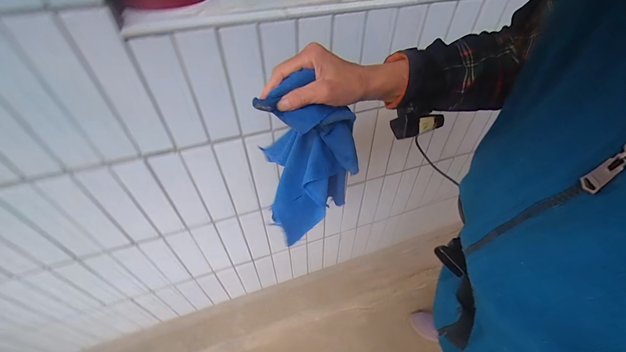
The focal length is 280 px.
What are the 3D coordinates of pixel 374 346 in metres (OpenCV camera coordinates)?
(0.238, 0.665, 1.073)

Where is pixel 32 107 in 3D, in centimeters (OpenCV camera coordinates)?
(-40.9, -10.0, 40.3)

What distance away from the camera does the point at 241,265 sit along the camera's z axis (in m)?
0.886

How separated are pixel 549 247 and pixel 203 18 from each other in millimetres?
485

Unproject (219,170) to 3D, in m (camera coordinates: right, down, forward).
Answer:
(-0.205, -0.012, 0.603)

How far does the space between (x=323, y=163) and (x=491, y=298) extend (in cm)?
23.0

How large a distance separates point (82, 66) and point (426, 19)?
0.568 meters

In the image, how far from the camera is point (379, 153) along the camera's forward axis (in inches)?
29.11

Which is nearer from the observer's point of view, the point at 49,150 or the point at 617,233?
the point at 617,233

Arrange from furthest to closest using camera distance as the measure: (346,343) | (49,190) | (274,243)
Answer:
1. (346,343)
2. (274,243)
3. (49,190)

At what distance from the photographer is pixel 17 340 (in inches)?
31.46

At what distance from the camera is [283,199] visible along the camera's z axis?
37.0 cm

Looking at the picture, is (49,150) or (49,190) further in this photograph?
(49,190)

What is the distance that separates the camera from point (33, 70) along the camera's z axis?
0.373m

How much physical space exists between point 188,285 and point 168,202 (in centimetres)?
38.9

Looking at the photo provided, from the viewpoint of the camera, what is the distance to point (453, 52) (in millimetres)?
344

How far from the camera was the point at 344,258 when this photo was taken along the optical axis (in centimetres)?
112.2

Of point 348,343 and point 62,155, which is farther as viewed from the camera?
point 348,343

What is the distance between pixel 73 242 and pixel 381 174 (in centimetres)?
76.8

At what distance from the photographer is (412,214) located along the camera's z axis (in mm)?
1051

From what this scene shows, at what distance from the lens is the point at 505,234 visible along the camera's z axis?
208 millimetres

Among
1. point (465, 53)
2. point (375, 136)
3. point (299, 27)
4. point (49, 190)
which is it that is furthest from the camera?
point (375, 136)

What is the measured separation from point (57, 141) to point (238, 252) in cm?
51.6
